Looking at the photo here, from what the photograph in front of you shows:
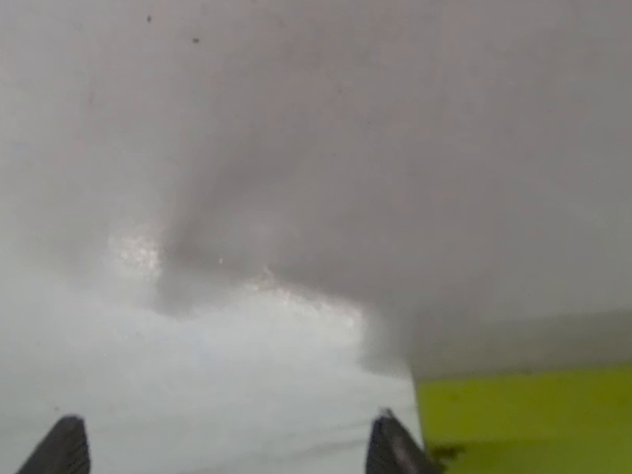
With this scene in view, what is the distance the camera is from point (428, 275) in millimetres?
106

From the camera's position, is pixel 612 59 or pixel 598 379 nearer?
pixel 612 59

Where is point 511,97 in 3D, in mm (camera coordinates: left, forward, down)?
(-31, 89, -22)

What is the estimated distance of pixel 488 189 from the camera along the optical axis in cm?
9.7

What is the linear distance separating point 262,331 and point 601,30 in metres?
0.078

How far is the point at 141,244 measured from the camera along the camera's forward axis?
4.19 inches

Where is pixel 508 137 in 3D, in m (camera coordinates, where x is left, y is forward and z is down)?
(-0.031, 0.093, -0.016)

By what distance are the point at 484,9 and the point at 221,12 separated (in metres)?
0.042

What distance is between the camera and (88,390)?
0.125 m

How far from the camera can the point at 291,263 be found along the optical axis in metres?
0.107

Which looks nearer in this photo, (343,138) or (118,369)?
(343,138)

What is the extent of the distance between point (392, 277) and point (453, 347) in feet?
0.060

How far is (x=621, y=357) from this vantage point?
11.2 cm

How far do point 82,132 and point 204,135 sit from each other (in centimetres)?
2.5

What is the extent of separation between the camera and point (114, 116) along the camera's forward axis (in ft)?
0.307

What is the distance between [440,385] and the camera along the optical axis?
0.380ft

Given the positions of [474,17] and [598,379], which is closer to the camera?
[474,17]

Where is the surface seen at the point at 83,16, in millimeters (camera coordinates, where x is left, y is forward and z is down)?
(42, 85, -37)

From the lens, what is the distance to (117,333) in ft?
0.384
